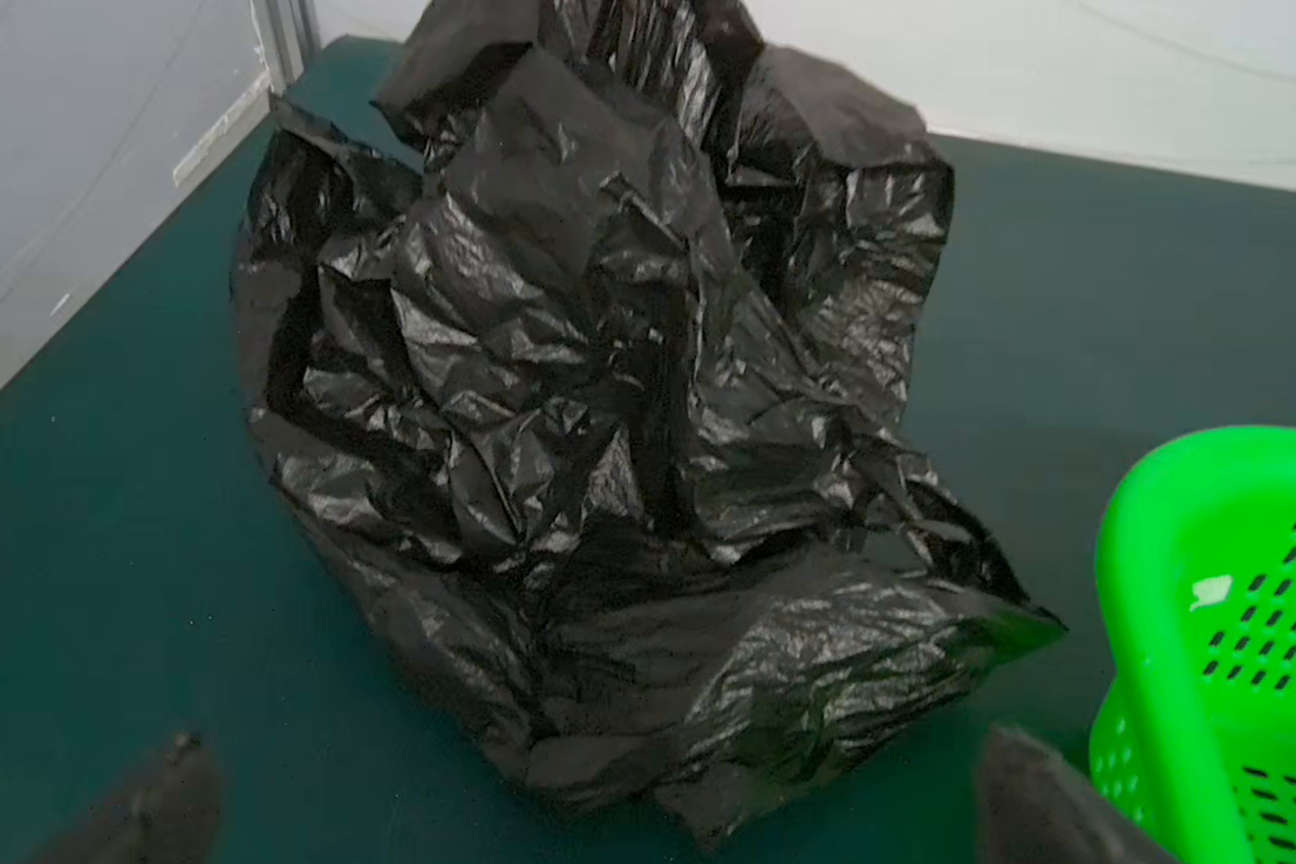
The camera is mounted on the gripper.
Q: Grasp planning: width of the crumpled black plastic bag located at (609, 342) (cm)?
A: 22.2 cm
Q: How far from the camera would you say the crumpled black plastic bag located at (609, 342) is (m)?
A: 0.247 m
